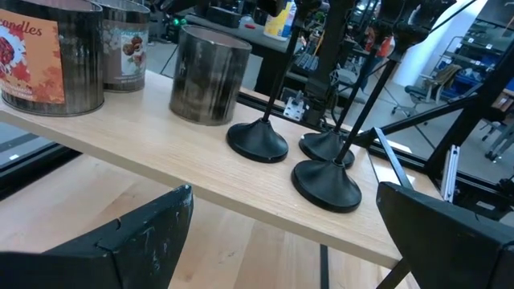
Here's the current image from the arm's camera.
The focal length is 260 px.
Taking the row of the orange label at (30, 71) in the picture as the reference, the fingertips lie below it.
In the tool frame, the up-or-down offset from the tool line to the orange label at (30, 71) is 4.3 cm up.
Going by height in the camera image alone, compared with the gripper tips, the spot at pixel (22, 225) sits lower.
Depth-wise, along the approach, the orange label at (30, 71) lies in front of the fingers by 10.7 cm.
